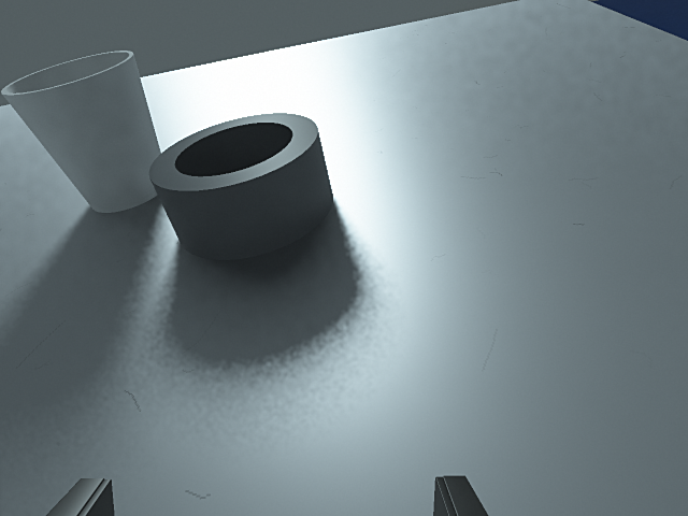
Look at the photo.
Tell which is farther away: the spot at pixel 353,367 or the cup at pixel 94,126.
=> the cup at pixel 94,126
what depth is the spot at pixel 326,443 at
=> 18.1 centimetres
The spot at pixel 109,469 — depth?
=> 19.0 centimetres
